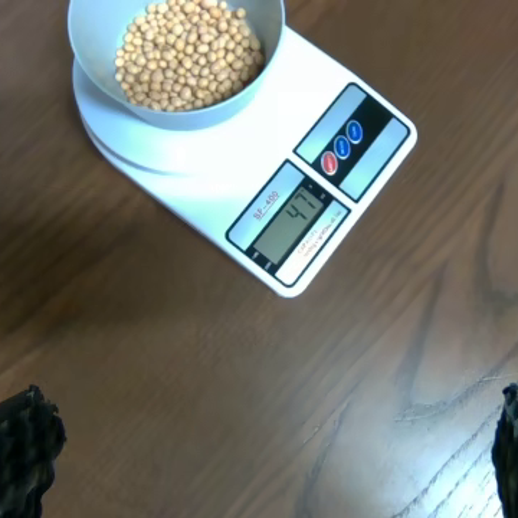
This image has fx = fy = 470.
offset to the bowl at column 94, row 35, gripper frame: 11 cm to the left; 7 cm up; 23 cm forward
fingertip plane to the scale at column 269, row 179: 23 cm
range to the display at column 292, row 222 from gripper tips: 22 cm
